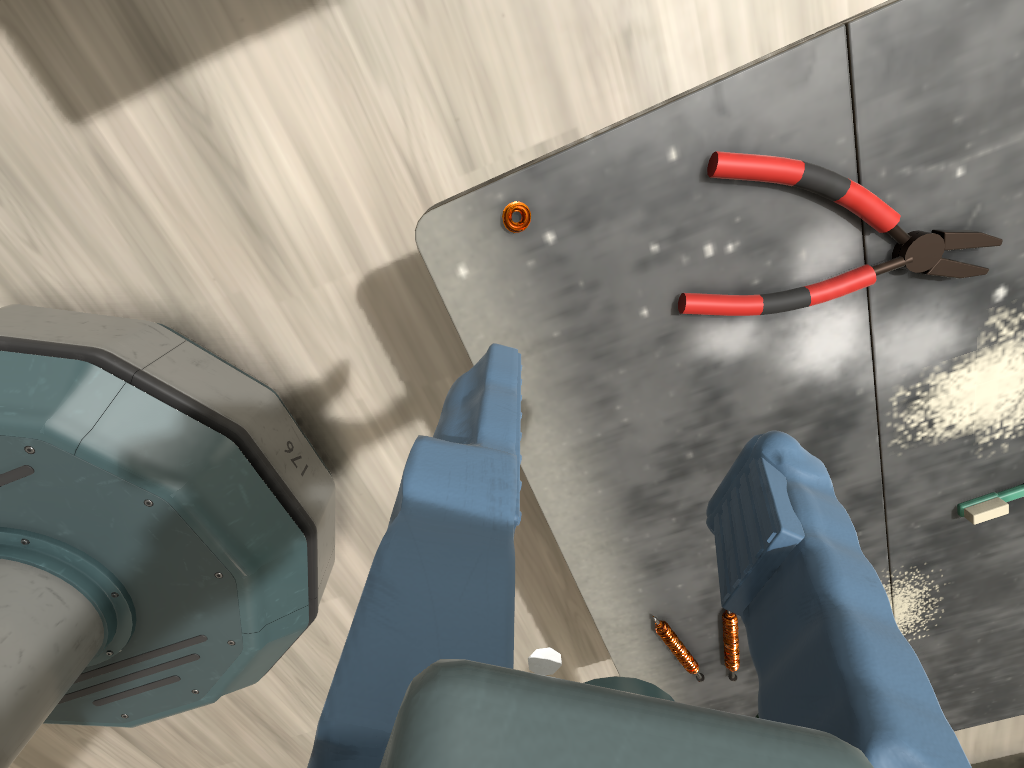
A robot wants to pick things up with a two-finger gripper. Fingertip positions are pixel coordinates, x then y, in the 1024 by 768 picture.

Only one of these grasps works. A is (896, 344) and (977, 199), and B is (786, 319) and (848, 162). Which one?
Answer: B

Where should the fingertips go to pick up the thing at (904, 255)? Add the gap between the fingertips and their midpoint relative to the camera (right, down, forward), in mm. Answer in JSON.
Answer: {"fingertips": [[801, 316], [863, 171]], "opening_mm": 83, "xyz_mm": [183, -78, 286]}

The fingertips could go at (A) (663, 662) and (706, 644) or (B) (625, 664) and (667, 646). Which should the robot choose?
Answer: A

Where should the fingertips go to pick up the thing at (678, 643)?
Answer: [[657, 648], [691, 633]]

